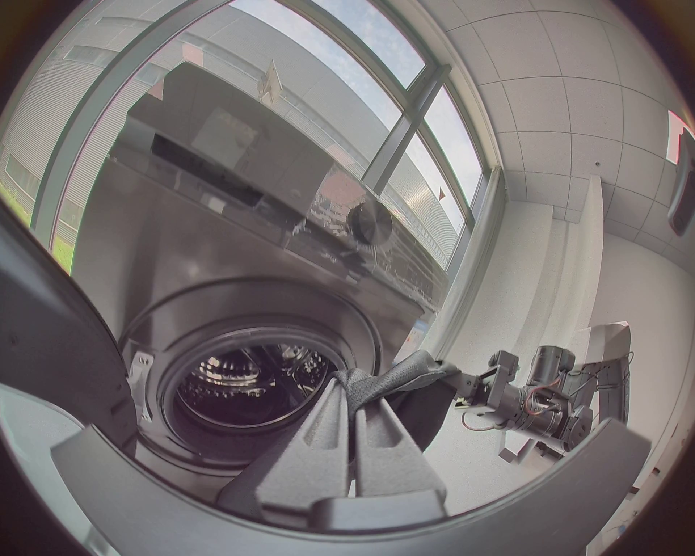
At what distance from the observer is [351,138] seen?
96.4cm

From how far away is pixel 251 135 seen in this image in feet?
0.440

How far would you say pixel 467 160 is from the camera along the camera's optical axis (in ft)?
5.277

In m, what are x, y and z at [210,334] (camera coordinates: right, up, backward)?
(-0.153, -0.064, -0.177)

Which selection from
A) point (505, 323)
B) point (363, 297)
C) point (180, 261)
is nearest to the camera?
point (180, 261)

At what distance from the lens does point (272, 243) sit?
0.180 metres

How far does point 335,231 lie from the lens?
206mm

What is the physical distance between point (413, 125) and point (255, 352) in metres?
1.506

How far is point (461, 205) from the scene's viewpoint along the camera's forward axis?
1.720 meters

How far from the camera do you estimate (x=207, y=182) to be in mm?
130

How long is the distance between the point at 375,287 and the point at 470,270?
1929 mm

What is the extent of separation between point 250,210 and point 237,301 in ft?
0.323

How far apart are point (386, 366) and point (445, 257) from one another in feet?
6.061

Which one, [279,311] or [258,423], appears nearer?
[279,311]

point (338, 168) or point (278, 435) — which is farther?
point (278, 435)

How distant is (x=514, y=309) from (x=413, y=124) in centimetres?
211.4

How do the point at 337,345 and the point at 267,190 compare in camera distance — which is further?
the point at 337,345

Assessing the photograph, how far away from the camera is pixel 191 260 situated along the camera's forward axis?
143 mm

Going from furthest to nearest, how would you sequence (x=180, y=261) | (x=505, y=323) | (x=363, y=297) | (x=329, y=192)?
1. (x=505, y=323)
2. (x=363, y=297)
3. (x=329, y=192)
4. (x=180, y=261)

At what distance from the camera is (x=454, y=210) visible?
1.699 m

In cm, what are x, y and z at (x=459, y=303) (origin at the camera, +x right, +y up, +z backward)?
(120.4, -28.1, -181.2)

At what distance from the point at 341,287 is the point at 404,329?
18.2 centimetres

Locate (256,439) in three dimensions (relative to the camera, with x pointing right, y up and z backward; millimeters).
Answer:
(-190, -343, -296)
